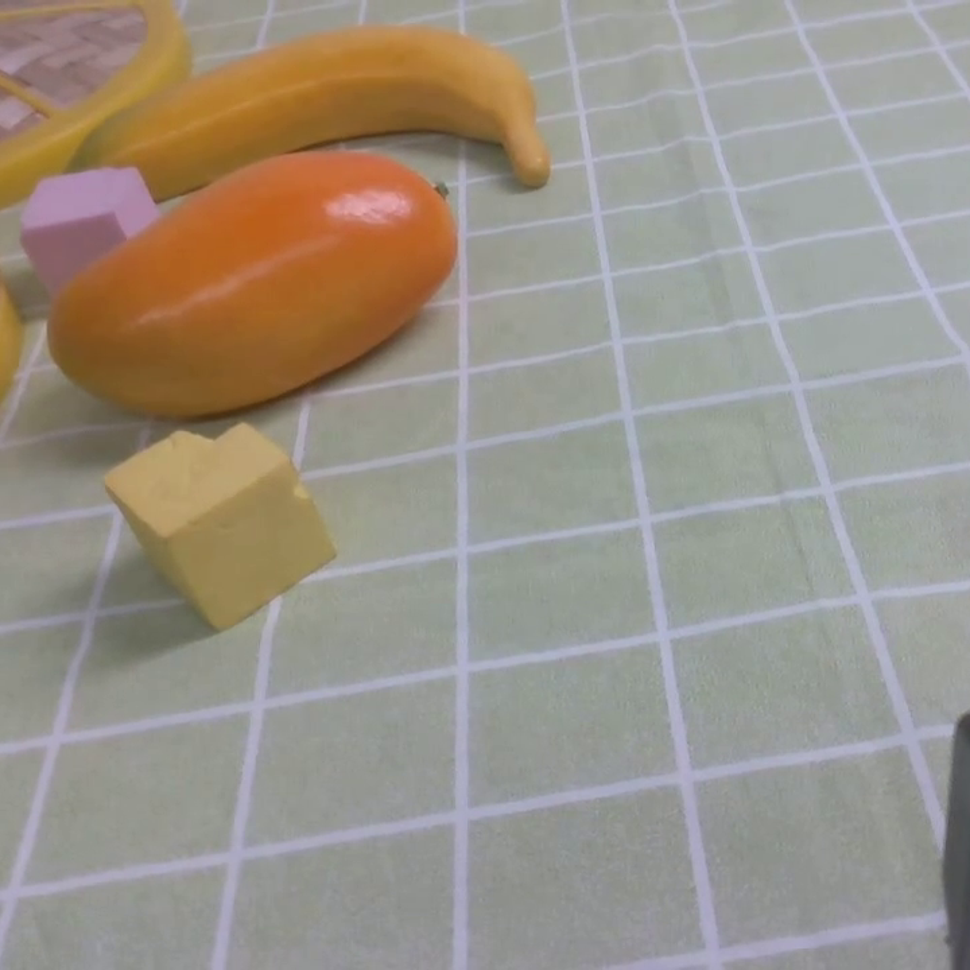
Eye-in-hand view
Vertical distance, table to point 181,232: 5.2 centimeters.
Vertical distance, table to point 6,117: 2.1 centimeters.
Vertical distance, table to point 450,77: 2.5 centimeters.
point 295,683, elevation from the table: 0.0 centimeters.
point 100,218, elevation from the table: 3.5 centimeters.
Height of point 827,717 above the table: 0.0 centimeters.
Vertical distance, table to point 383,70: 2.8 centimeters.
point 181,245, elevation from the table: 5.0 centimeters.
